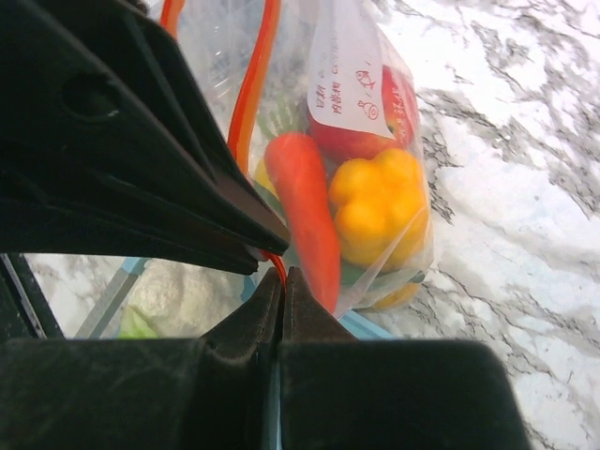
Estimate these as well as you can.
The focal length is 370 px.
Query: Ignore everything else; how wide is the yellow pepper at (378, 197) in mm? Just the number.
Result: 58
